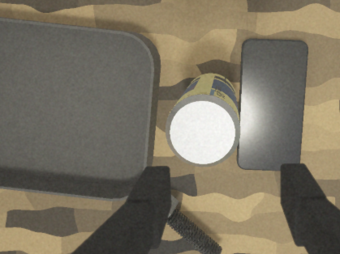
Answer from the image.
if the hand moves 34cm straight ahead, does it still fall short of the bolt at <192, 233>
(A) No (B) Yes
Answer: A
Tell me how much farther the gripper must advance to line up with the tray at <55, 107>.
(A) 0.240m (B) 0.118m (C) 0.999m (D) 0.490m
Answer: A
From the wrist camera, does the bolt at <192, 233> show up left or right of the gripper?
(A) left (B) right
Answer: A
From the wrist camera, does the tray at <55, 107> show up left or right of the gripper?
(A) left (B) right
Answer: A
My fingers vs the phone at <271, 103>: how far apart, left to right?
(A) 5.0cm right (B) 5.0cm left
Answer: A
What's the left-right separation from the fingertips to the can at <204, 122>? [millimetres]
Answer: 13mm left.
